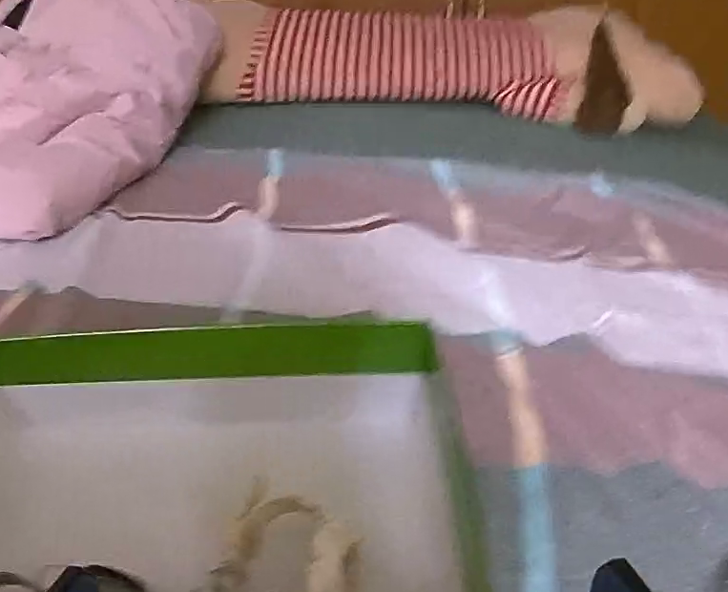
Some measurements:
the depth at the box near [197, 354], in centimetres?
Depth: 30 centimetres.

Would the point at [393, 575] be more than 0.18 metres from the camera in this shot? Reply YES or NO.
YES

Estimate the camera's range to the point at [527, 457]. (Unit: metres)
Roughly 0.32 metres from the viewpoint.

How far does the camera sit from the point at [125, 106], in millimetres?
651 millimetres from the camera.

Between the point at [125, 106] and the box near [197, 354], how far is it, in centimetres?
Estimated: 48 centimetres.

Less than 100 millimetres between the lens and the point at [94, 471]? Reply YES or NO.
NO

